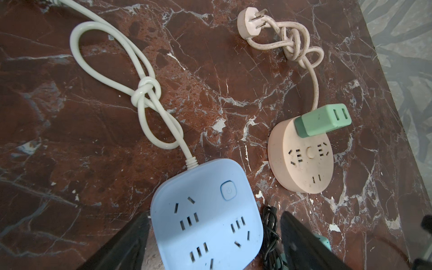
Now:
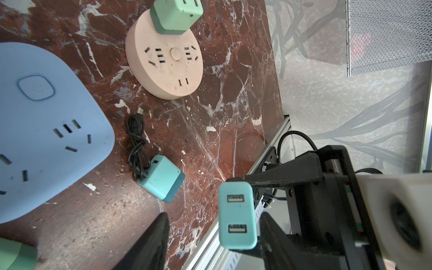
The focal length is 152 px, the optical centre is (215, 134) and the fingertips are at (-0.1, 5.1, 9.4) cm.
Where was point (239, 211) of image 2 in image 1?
out of view
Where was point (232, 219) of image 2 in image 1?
out of view
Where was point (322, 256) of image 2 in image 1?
out of view
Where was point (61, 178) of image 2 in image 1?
out of view
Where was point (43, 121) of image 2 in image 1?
[227, 217]
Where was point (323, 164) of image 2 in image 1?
out of view
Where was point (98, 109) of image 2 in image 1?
[256, 208]
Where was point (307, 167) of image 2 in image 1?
out of view
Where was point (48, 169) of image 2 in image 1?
[223, 261]
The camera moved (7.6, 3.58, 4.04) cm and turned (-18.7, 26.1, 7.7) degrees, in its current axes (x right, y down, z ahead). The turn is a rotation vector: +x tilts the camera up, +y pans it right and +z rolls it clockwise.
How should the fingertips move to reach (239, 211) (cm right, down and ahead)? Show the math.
In image 1: out of view, so can't triangulate
Depth ≈ 10.7 cm
Right of the camera ≈ 1.7 cm
Down from the camera ≈ 5.1 cm
Offset = (right, down, depth) − fingertips = (1.7, 5.1, 10.7) − (-0.1, 5.1, 9.4) = (1.8, 0.0, 1.3) cm
Would the fingertips close on that exact spot? maybe
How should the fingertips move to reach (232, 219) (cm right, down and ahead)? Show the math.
In image 1: out of view, so can't triangulate
Depth ≈ 10.5 cm
Right of the camera ≈ 1.2 cm
Down from the camera ≈ 5.5 cm
Offset = (right, down, depth) − fingertips = (1.2, 5.5, 10.5) − (-0.1, 5.1, 9.4) = (1.3, 0.4, 1.1) cm
Would the fingertips close on that exact spot? maybe
